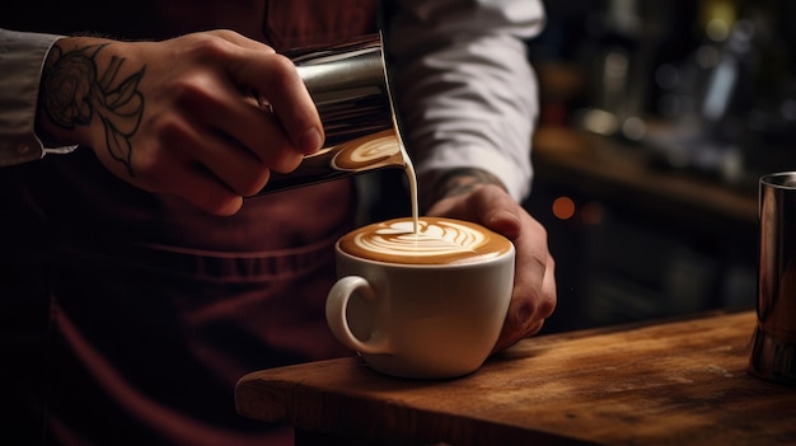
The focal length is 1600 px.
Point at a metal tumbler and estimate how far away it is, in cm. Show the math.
Location: (777, 281)
Opposite edges: (775, 380), (780, 174)
Size in the image = √((780 - 775)² + (380 - 174)²) = 206 px
Real size ≈ 11.6 cm
Distance = focal length × real size / size in the image = 1600 × 11.6 / 206 = 90.1 cm
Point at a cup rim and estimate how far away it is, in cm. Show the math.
Location: (431, 264)
Opposite edges: (335, 250), (513, 258)
Size in the image = √((513 - 335)² + (258 - 250)²) = 178 px
Real size ≈ 10.1 cm
Distance = focal length × real size / size in the image = 1600 × 10.1 / 178 = 90.8 cm
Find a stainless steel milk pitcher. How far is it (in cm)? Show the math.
Location: (346, 112)
Opposite edges: (336, 178), (357, 38)
Size in the image = √((357 - 336)² + (178 - 38)²) = 142 px
Real size ≈ 7.6 cm
Distance = focal length × real size / size in the image = 1600 × 7.6 / 142 = 85.6 cm
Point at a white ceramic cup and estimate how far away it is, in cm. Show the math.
Location: (424, 299)
Opposite edges: (328, 323), (513, 277)
Size in the image = √((513 - 328)² + (323 - 277)²) = 191 px
Real size ≈ 10.4 cm
Distance = focal length × real size / size in the image = 1600 × 10.4 / 191 = 87.1 cm
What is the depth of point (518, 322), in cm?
92.1
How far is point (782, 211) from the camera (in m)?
0.886
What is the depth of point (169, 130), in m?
0.806
